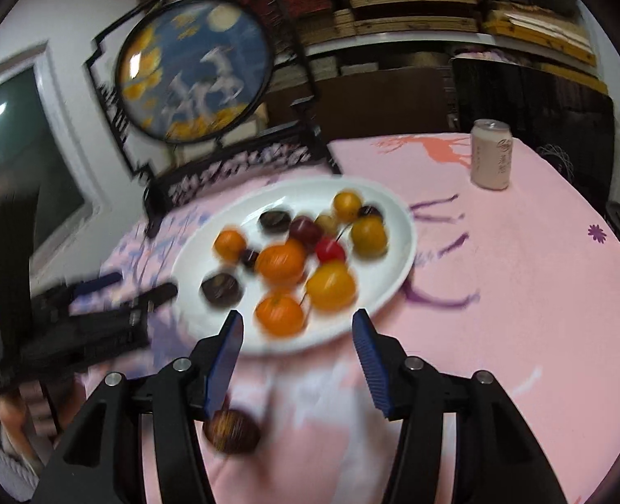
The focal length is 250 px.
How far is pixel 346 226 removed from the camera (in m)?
0.277

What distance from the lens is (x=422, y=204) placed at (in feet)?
0.944

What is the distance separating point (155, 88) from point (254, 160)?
0.810 feet

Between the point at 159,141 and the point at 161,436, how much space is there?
0.487 m

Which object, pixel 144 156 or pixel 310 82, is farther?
pixel 144 156

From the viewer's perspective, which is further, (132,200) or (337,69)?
(132,200)

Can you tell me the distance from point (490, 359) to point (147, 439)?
0.278 metres

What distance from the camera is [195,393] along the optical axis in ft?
0.209

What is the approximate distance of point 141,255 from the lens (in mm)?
386

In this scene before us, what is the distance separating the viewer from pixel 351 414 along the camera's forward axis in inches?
5.45

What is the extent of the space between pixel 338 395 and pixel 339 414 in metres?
0.014

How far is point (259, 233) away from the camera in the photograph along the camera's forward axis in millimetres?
313

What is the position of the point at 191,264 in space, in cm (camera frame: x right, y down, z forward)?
(-13.8, 1.4, 27.0)

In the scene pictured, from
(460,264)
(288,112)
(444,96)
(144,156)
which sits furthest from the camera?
(144,156)

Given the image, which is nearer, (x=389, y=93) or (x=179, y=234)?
(x=179, y=234)

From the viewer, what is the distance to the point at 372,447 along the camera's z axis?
0.384 feet

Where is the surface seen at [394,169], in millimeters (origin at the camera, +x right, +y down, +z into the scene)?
(137, -133, 378)

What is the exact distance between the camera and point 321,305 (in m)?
0.186

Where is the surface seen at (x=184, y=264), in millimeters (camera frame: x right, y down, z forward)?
(-143, 15, 263)

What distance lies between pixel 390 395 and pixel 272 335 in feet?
0.403

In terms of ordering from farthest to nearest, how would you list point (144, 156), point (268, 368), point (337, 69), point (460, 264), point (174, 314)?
point (144, 156), point (337, 69), point (174, 314), point (460, 264), point (268, 368)

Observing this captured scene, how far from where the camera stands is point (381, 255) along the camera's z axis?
232mm

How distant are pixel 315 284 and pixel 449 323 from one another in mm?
110
